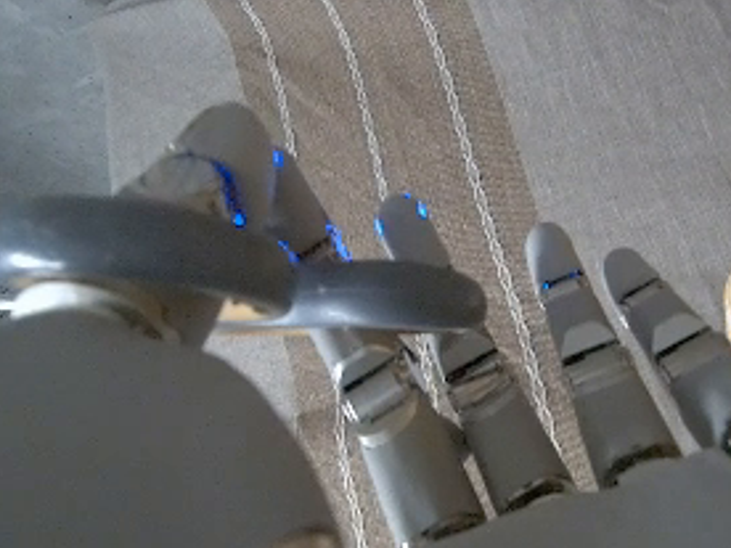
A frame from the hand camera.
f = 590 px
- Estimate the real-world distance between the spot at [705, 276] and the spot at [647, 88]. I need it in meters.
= 0.194
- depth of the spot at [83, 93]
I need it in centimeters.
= 123.7
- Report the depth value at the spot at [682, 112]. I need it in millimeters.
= 567
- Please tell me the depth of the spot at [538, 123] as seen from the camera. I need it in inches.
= 25.2
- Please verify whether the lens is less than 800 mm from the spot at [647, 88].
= yes
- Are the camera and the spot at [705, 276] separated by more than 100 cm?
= no
